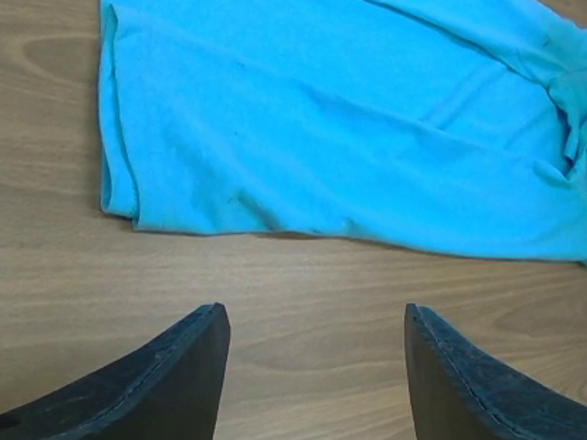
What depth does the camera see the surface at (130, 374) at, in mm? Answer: roughly 96 millimeters
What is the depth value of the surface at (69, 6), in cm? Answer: roughly 28.1 centimeters
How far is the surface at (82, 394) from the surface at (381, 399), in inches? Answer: roughly 11.0 inches
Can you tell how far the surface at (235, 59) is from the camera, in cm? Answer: roughly 32.2 centimeters
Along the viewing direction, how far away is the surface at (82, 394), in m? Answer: roughly 0.088 meters
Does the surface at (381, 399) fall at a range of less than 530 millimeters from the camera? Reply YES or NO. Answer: YES
